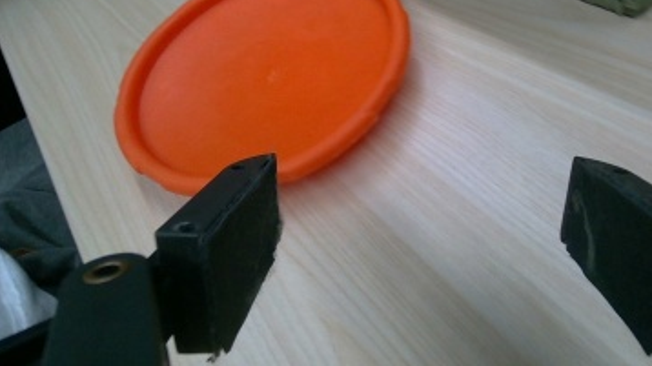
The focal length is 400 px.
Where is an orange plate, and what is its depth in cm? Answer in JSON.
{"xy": [264, 71], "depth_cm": 20.9}
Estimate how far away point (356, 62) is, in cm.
19.4
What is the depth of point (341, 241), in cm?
15.3
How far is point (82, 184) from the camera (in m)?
0.206
